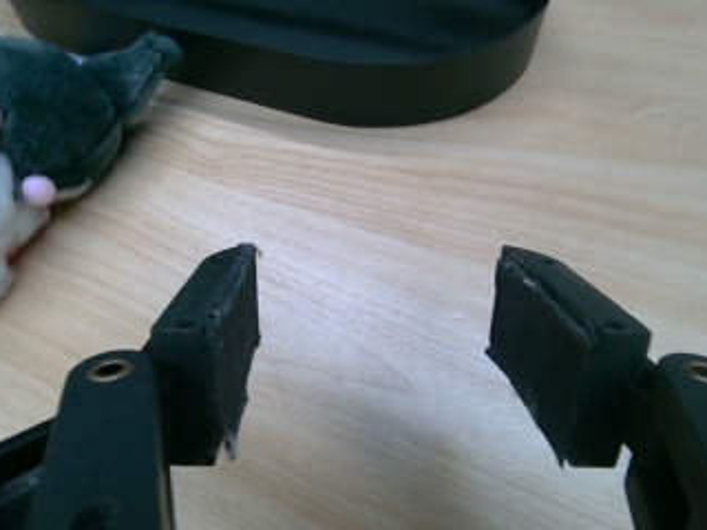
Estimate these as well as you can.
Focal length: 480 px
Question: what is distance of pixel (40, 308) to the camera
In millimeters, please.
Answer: around 153 millimeters

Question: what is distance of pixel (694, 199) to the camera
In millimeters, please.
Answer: around 177 millimeters

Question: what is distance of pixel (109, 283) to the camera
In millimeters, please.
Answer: around 159 millimeters

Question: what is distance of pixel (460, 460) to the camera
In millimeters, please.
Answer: around 126 millimeters

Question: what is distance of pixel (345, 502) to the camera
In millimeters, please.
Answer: around 121 millimeters

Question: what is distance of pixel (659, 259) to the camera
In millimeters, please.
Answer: around 162 millimeters

